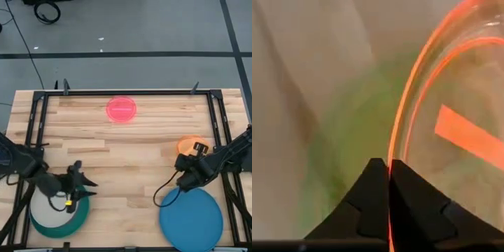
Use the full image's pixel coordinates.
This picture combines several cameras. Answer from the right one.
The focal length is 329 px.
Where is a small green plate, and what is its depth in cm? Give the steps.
Location: (341, 164)
Opposite edges: (302, 233), (399, 56)
Size in pixels = √((399 − 302)² + (233 − 56)²) = 202 px
Real size ≈ 11.1 cm
Distance = focal length × real size / size in pixels = 329 × 11.1 / 202 = 18.1 cm
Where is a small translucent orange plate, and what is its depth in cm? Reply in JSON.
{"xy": [495, 124], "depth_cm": 21.7}
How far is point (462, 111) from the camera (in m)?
0.20
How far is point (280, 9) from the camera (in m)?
0.16
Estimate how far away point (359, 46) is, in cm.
18.0
